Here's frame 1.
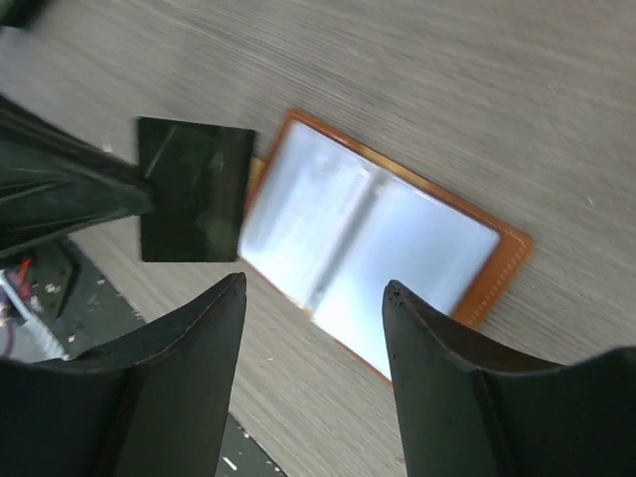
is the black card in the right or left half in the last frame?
left

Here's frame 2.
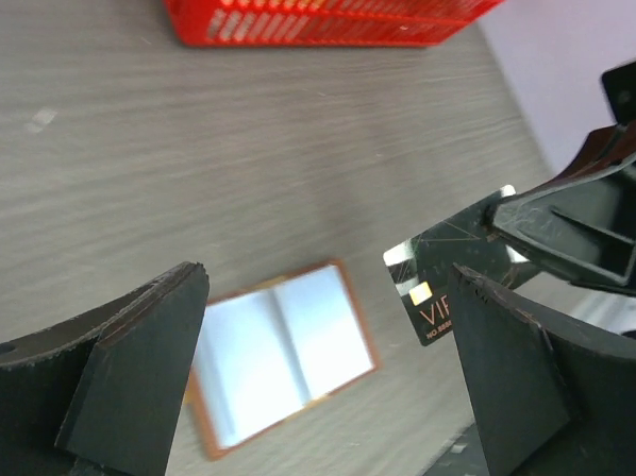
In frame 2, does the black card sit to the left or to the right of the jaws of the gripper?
right

